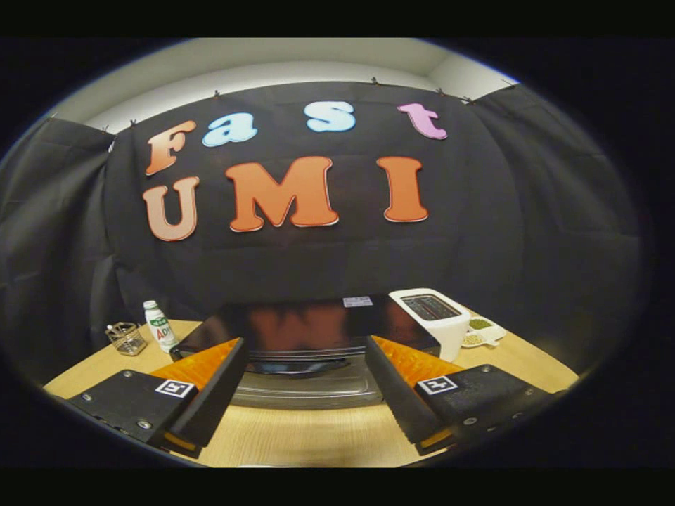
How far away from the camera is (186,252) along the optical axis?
720 mm

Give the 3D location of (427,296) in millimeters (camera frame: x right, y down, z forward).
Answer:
(224, 118, 527)

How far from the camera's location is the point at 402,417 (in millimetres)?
75

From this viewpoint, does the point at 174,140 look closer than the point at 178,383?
No

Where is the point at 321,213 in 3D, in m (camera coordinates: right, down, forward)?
(-0.048, -0.143, 0.724)

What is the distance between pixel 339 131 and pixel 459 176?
467mm

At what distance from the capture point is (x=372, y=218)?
2.420 feet

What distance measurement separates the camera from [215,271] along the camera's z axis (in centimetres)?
74.1

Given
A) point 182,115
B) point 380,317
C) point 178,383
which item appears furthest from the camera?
point 182,115

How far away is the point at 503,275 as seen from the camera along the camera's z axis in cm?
80.1

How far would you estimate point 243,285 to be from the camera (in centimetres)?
75.6

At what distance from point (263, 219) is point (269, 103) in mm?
504

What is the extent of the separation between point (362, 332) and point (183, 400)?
11.15 inches

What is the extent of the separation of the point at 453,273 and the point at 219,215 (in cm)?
88.3

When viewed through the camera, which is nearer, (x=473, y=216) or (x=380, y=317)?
(x=380, y=317)

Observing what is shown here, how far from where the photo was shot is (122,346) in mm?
400

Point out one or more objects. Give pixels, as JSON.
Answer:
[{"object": "wooden table", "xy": [300, 439]}]

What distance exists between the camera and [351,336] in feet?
0.982
